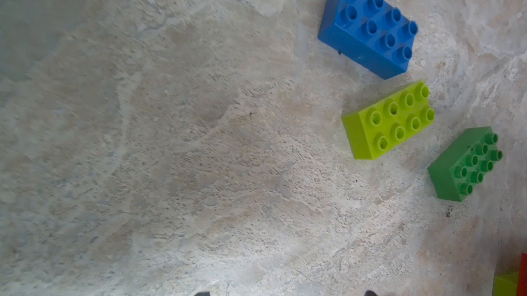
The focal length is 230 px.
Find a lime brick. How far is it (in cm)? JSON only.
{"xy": [389, 120], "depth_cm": 15.0}
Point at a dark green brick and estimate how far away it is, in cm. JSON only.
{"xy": [465, 164], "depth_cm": 18.5}
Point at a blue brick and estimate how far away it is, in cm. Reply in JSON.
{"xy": [368, 26], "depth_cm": 14.0}
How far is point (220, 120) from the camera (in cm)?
12.8
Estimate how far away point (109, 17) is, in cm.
10.7
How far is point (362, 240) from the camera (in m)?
0.171
